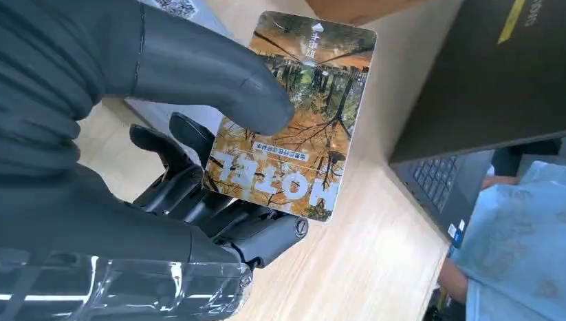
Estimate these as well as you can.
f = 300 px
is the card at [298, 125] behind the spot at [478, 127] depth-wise no
